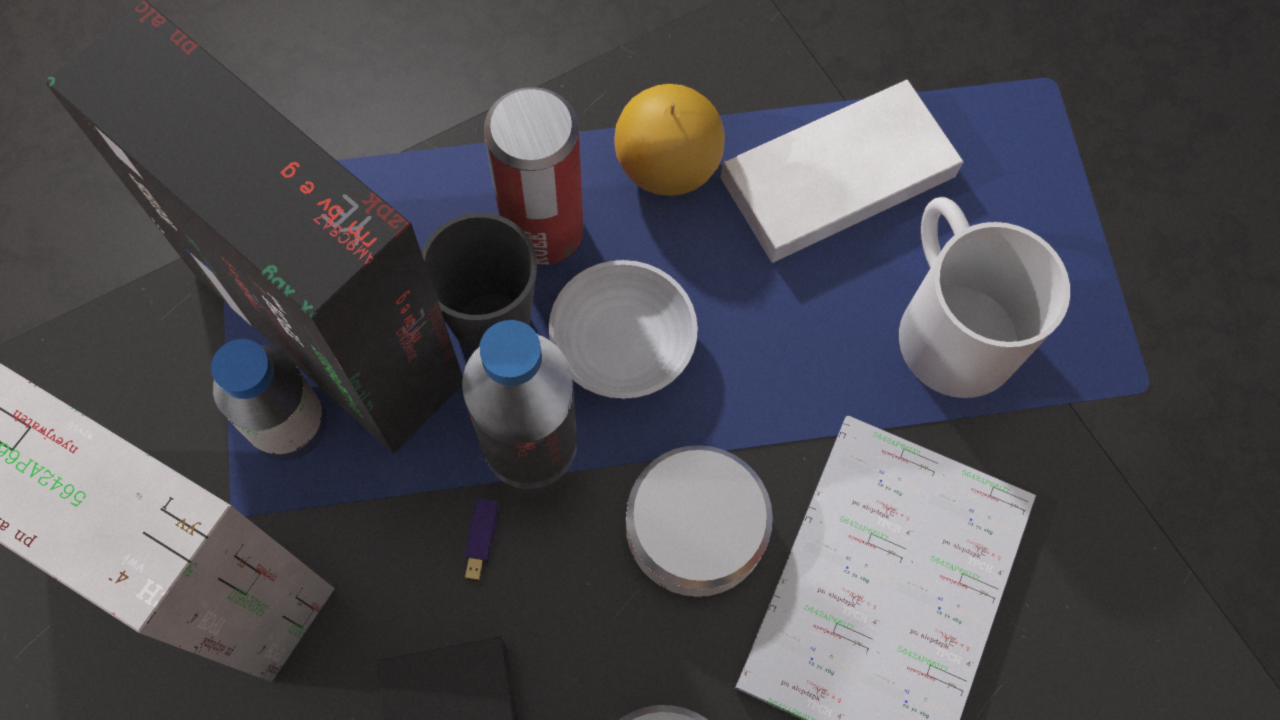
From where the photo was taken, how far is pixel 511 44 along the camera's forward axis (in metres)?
1.791

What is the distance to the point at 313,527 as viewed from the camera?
727 millimetres

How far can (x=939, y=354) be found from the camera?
72.4cm

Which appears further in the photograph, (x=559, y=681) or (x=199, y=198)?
(x=559, y=681)

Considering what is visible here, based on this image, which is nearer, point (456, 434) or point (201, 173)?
point (201, 173)

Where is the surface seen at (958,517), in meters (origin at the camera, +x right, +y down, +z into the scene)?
(0.192, 0.095, 0.728)

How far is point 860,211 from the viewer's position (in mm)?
788

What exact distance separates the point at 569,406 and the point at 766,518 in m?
0.140

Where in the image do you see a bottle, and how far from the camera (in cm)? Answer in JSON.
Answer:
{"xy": [521, 405], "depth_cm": 61.5}

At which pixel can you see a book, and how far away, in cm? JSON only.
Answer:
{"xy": [887, 585], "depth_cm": 71.3}

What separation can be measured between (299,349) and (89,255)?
3.753 ft

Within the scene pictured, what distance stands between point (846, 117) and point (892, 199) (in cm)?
6.4

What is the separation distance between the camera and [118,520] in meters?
0.514

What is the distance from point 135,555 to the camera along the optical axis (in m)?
0.509

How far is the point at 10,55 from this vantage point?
176.3 centimetres

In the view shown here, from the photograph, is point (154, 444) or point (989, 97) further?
point (989, 97)

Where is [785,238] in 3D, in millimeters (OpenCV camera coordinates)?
(93, -78, 776)

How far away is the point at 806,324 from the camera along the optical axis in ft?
2.558

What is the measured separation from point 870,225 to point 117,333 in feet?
1.612
